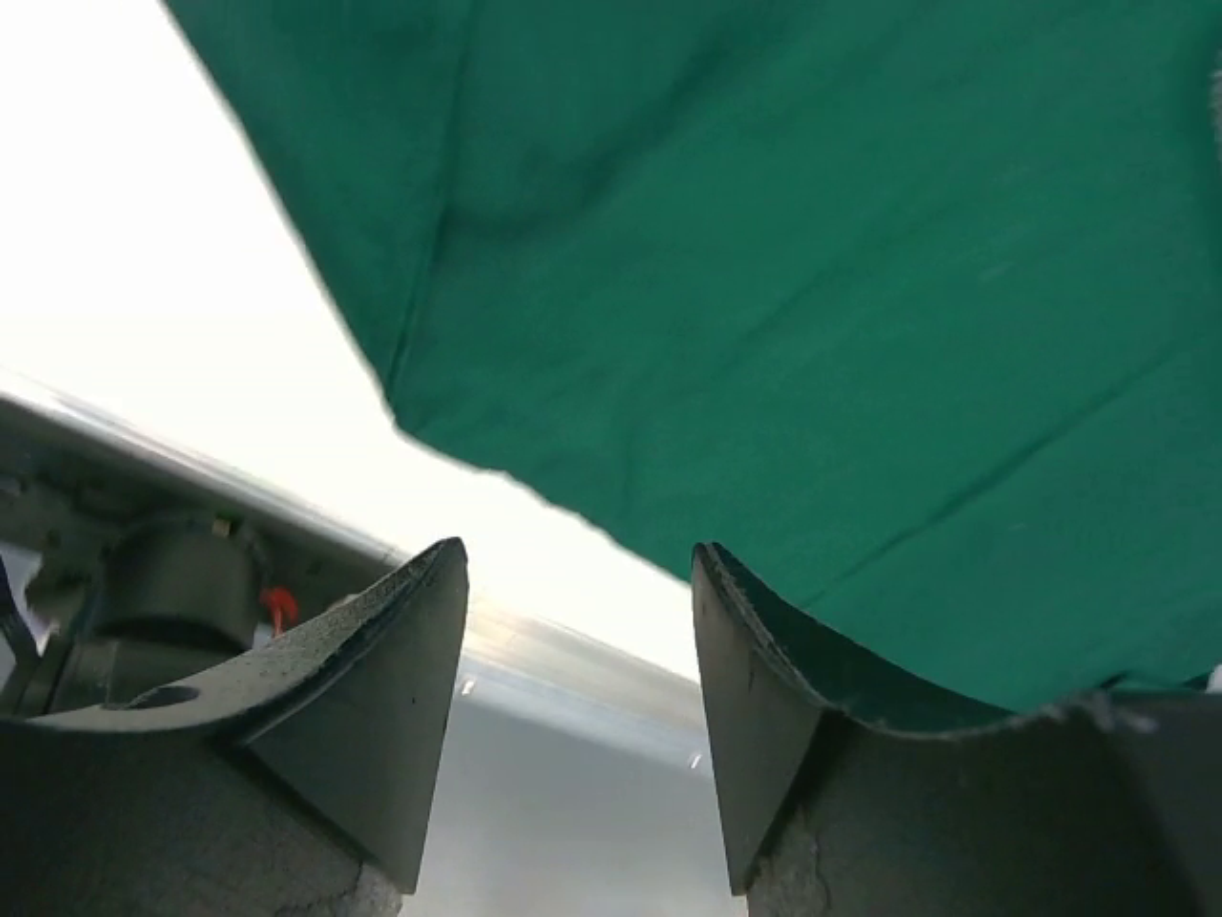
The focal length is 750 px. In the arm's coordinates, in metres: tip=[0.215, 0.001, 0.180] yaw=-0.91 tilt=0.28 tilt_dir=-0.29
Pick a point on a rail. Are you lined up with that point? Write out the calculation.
Rail: at (575, 652)
Where the gripper would land: (493, 216)
Gap right in the image ~ 0.024 m
Gap up in the image ~ -0.285 m
Image right, in the arm's axes = (cos(yaw), sin(yaw)) = (cos(-0.91), sin(-0.91)) = (0.614, -0.790)
Image up, in the arm's axes = (-sin(yaw), cos(yaw)) = (0.790, 0.614)
Move = gap right * image right + gap up * image up = 0.024 * (0.614, -0.790) + (-0.285) * (0.790, 0.614) = (-0.210, -0.194) m
New position = tip + move = (0.215, 0.001) + (-0.210, -0.194) = (0.005, -0.193) m
Distance to move = sqrt((-0.210)**2 + (-0.194)**2) = 0.286 m
Lined up (within 0.02 m)? 0.286 >= 0.02, so no
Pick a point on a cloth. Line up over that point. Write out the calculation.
Cloth: at (802, 287)
Where the gripper would land: (493, 216)
Gap right in the image ~ 0.131 m
Gap up in the image ~ -0.045 m
Image right, in the arm's axes = (cos(yaw), sin(yaw)) = (cos(-0.91), sin(-0.91)) = (0.614, -0.790)
Image up, in the arm's axes = (-sin(yaw), cos(yaw)) = (0.790, 0.614)
Move = gap right * image right + gap up * image up = 0.131 * (0.614, -0.790) + (-0.045) * (0.790, 0.614) = (0.045, -0.131) m
New position = tip + move = (0.215, 0.001) + (0.045, -0.131) = (0.260, -0.130) m
Distance to move = sqrt(0.045**2 + (-0.131)**2) = 0.139 m
Lined up to begin with (within 0.02 m)? 0.139 >= 0.02, so no
